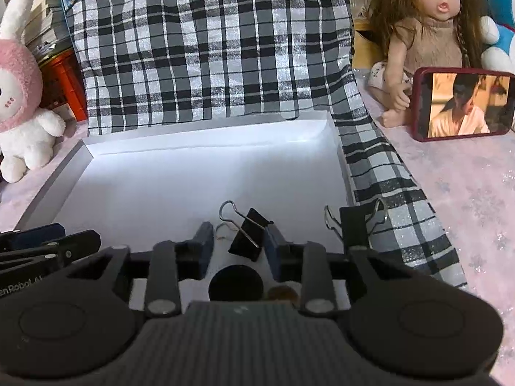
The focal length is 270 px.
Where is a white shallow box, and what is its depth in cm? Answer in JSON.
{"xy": [145, 187], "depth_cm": 26.0}
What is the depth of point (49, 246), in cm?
13.5
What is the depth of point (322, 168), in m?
0.232
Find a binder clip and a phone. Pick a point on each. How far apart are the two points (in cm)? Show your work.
Binder clip: at (248, 243), depth ~ 18.4 cm
Phone: at (453, 102), depth ~ 21.8 cm
Gap in the image plane ~ 25.3 cm
Depth gap = 21.8 - 18.4 = 3.4 cm
Straight-line distance = sqrt(gap in the image plane**2 + depth gap**2) = sqrt(25.3**2 + 3.4**2) = 25.5 cm
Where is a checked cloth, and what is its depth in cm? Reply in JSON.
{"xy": [193, 27], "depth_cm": 32.4}
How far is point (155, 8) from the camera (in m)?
0.305
